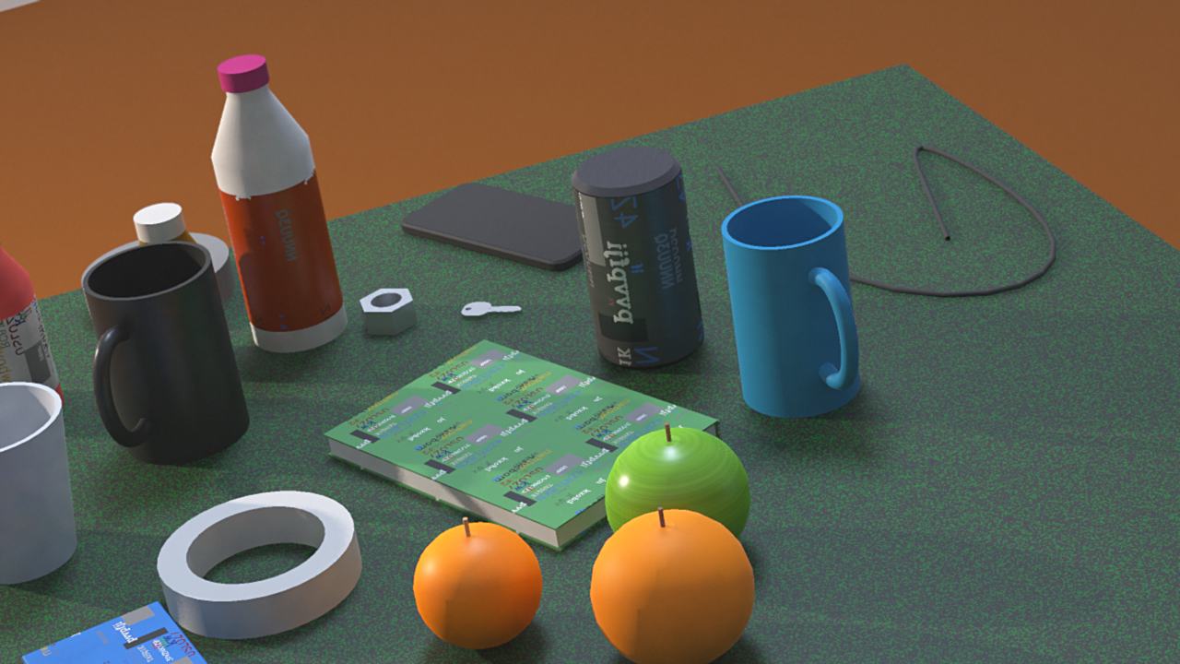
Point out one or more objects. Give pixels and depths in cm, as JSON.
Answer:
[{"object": "book", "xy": [508, 440], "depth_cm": 139.4}, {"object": "can", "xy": [638, 257], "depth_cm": 143.5}]

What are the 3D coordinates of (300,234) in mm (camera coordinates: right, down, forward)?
(-182, -61, 1532)

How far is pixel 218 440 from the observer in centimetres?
145.7

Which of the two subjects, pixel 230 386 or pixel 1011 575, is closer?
pixel 1011 575

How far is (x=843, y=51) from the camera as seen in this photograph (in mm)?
3999

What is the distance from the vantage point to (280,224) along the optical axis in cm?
152.3

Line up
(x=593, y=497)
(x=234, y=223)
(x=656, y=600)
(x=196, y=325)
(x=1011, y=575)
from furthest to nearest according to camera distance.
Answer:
(x=234, y=223)
(x=196, y=325)
(x=593, y=497)
(x=1011, y=575)
(x=656, y=600)

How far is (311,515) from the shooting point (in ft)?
4.384

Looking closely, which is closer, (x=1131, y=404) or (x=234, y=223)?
(x=1131, y=404)

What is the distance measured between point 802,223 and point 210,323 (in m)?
0.352

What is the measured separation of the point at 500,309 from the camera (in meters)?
1.568

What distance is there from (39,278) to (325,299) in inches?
86.53

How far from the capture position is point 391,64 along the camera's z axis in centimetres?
424.6

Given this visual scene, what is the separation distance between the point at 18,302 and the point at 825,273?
0.502m

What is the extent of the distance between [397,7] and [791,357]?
321.5 centimetres

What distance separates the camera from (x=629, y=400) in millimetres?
1414

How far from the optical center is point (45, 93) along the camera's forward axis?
436.4cm

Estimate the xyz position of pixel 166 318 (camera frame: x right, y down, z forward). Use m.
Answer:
(-0.245, -0.008, 1.412)
